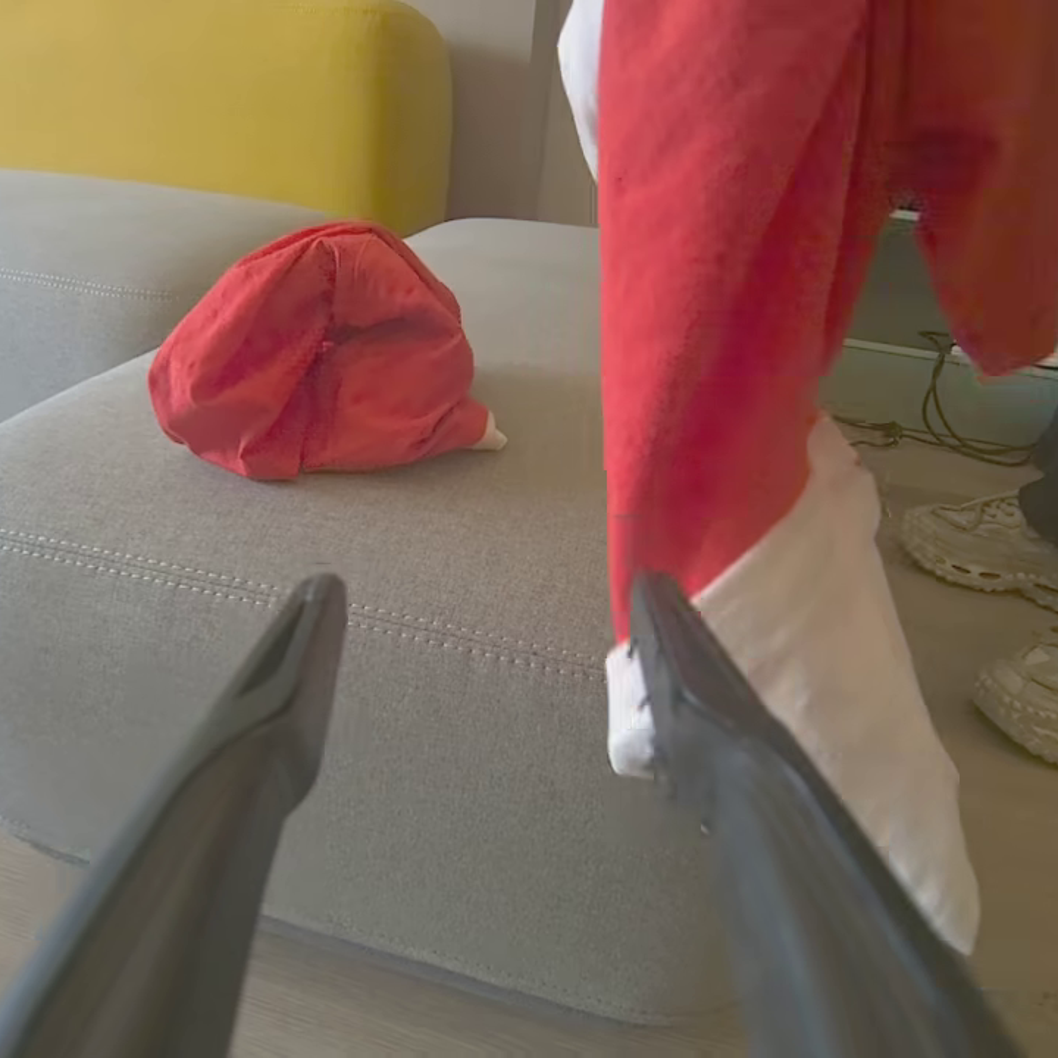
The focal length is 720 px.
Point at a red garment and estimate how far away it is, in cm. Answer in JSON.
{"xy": [313, 365], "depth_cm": 37.4}
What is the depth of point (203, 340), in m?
0.35
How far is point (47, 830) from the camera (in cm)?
44.7
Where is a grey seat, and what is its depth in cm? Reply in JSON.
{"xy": [97, 560], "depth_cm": 36.2}
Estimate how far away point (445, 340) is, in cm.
37.6
